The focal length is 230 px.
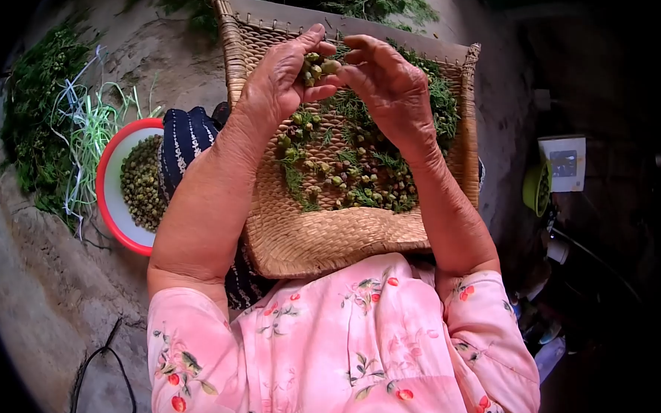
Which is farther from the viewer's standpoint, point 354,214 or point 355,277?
point 354,214

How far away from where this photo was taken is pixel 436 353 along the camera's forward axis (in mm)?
166

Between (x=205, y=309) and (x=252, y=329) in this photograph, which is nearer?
(x=205, y=309)

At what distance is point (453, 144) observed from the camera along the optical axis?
0.382 metres

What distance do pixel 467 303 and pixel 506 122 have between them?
1568 millimetres

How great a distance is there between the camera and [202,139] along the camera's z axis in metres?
0.208

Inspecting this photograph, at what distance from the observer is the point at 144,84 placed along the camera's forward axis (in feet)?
1.539

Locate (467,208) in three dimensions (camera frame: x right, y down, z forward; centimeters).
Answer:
(16.3, 0.3, 23.5)

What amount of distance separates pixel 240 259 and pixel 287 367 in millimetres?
149

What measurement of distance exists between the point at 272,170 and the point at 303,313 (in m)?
0.210

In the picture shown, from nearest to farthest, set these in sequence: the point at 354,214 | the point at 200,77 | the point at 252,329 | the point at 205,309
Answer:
the point at 205,309, the point at 252,329, the point at 354,214, the point at 200,77

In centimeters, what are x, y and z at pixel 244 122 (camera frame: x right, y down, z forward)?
(-7.7, -7.5, 18.5)

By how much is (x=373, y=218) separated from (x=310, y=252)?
0.390ft

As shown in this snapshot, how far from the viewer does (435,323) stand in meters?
0.199

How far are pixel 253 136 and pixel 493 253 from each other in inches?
12.19

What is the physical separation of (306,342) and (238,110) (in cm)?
22.8

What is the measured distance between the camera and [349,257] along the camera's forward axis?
0.315 metres

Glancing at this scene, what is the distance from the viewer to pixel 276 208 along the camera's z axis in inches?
13.43

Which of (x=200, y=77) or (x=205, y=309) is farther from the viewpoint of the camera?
(x=200, y=77)

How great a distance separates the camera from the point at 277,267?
0.263 metres

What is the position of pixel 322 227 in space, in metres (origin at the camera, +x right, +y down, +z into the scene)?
(-0.014, 0.036, 0.378)

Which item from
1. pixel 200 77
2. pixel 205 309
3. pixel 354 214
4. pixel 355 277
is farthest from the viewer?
pixel 200 77

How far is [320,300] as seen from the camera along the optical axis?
0.235 m
